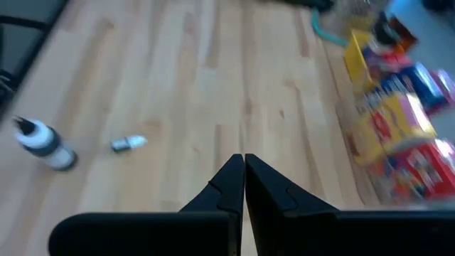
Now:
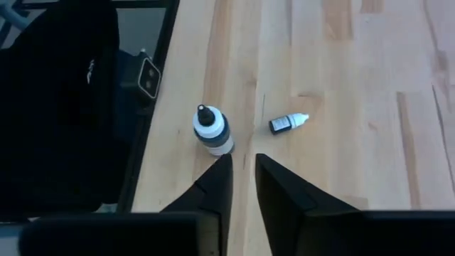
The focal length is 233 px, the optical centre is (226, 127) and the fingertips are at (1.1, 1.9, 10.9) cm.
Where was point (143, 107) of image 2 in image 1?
out of view
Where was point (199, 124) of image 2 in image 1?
[22, 135]
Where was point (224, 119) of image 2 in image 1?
[53, 133]
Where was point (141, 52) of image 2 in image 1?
out of view
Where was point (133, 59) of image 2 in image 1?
out of view
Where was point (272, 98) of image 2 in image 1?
[121, 123]
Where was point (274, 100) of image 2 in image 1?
[122, 125]
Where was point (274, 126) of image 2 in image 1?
[114, 145]
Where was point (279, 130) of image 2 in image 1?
[120, 149]
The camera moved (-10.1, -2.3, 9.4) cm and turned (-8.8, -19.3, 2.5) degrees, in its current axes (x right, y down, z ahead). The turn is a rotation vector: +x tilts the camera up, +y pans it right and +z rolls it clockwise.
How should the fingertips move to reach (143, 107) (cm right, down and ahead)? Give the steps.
In image 1: out of view, so can't triangulate
Depth ~ 32.4 cm
Right of the camera = (x - centre x) * depth / focal length = (143 - 226) * 32.4 / 233 = -11.5 cm
Down from the camera = (y - centre y) * depth / focal length = (107 - 127) * 32.4 / 233 = -2.8 cm
Offset = (right, down, depth) - fingertips = (-11.5, -2.8, 32.4) - (1.1, 1.9, 10.9) = (-12.6, -4.7, 21.5) cm
Is that point where the fingertips would close? no
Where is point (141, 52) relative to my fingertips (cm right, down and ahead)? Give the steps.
In image 1: out of view, so can't triangulate
Depth ~ 29.9 cm
Right of the camera = (x - centre x) * depth / focal length = (141 - 226) * 29.9 / 233 = -10.9 cm
Down from the camera = (y - centre y) * depth / focal length = (52 - 127) * 29.9 / 233 = -9.6 cm
Offset = (right, down, depth) - fingertips = (-10.9, -9.6, 29.9) - (1.1, 1.9, 10.9) = (-12.0, -11.5, 19.0) cm
Is that point where the fingertips would close? no
